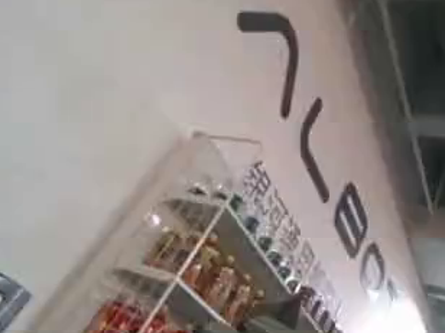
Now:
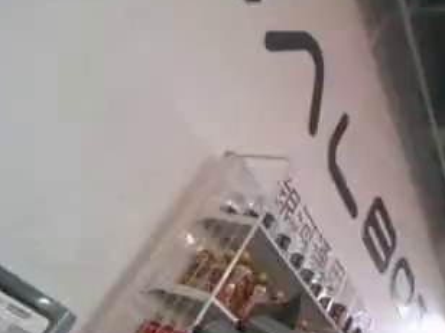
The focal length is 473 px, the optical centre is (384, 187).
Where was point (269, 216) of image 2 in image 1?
[237, 199]
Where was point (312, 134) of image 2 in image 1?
[284, 118]
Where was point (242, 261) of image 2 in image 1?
[208, 243]
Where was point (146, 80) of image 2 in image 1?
[112, 56]
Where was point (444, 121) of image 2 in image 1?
[419, 109]
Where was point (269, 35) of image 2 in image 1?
[242, 15]
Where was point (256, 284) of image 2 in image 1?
[223, 266]
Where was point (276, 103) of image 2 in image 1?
[248, 85]
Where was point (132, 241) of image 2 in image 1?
[95, 220]
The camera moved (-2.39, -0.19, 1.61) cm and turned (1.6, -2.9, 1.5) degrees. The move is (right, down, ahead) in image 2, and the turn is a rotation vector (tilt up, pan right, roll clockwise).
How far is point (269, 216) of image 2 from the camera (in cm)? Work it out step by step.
Match in image 1: (237, 199)
Lens distortion: small
Without the rotation = (237, 199) rotated by (-1.6, 2.9, -1.5) degrees = (263, 215)
Shift in x = 263 − 269 = -6 px, too small to triangulate
Depth by eye ≈ 168.5 cm
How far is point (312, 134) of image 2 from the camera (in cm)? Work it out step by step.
Match in image 1: (284, 118)
Lens distortion: small
Without the rotation = (284, 118) rotated by (-1.6, 2.9, -1.5) degrees = (308, 134)
Shift in x = 308 − 312 = -4 px, too small to triangulate
Depth by eye ≈ 230.8 cm
